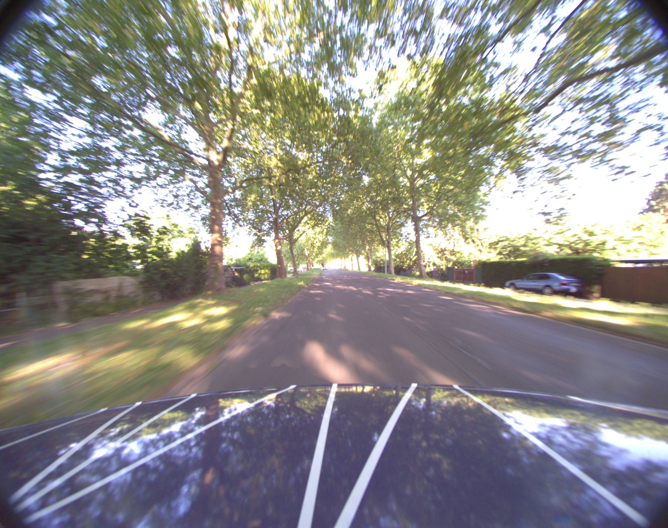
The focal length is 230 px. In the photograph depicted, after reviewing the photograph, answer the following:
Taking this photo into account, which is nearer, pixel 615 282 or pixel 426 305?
pixel 426 305

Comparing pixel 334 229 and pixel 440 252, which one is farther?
pixel 334 229

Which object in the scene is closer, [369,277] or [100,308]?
[100,308]

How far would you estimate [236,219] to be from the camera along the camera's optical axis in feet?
89.0

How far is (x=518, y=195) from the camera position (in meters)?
11.6

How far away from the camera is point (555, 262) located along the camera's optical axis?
1517 cm

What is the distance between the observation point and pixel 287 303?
1014 cm

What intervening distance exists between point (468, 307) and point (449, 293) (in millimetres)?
3288

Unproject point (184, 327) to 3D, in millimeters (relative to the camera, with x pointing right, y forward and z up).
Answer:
(-3814, 5931, -1527)

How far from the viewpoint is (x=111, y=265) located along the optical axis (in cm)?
1470

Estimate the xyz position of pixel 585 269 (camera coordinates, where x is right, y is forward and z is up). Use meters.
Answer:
(14.25, 13.38, -0.13)

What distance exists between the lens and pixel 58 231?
39.1 ft

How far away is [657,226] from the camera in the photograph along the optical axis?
32.5m

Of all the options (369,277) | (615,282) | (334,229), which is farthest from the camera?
(334,229)

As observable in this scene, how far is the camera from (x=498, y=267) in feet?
65.9

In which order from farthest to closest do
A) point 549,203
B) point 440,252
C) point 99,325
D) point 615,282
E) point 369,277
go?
point 440,252 > point 369,277 > point 615,282 > point 549,203 > point 99,325

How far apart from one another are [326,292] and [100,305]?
1090cm

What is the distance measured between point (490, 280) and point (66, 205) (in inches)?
1153

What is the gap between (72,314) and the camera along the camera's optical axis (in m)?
9.94

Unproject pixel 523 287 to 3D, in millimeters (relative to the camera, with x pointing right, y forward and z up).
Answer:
(12291, 15339, -1332)

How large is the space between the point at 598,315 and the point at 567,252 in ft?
52.1

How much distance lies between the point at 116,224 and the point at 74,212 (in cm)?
169

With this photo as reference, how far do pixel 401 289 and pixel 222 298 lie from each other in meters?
10.4
